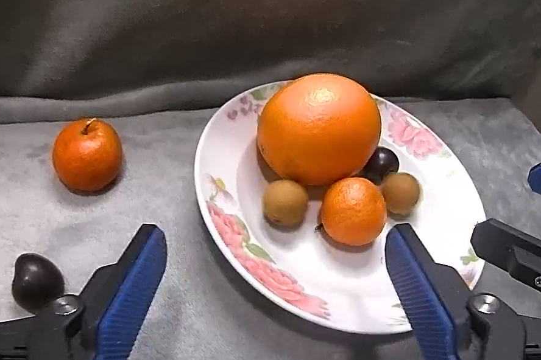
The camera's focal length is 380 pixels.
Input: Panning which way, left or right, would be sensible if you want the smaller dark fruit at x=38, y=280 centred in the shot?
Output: Left
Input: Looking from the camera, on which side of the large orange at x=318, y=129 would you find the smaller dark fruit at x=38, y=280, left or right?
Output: Left
